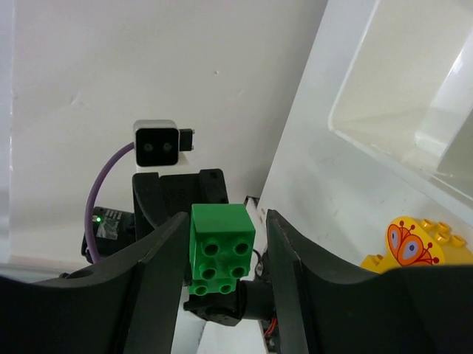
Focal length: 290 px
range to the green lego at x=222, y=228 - 0.146 m
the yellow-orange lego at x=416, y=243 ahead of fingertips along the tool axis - 0.026 m
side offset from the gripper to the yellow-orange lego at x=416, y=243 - 0.146 m right
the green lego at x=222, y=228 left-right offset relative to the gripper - 0.002 m left
